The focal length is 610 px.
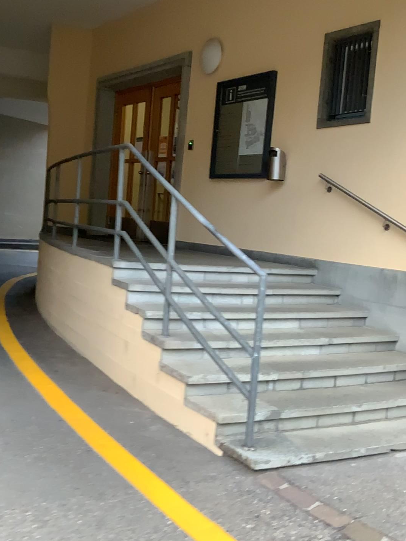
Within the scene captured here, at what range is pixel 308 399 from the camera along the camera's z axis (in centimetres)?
402

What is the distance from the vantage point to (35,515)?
8.61ft

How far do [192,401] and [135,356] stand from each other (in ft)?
2.28

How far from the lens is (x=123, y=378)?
4331mm

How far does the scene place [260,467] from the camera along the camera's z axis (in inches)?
129

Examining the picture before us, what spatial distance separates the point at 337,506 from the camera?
2947 millimetres

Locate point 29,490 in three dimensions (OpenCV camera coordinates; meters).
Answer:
(-0.80, 1.01, 2.83)

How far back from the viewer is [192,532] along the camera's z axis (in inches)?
103

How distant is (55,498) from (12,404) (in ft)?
4.19

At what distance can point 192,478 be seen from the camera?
313 cm

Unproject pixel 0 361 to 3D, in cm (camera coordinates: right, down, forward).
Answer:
(-157, 71, 475)

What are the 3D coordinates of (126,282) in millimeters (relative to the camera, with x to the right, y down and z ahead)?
(-609, 92, 4846)

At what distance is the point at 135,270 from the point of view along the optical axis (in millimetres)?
4881

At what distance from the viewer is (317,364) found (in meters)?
4.47

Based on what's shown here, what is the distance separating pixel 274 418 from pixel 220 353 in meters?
0.58
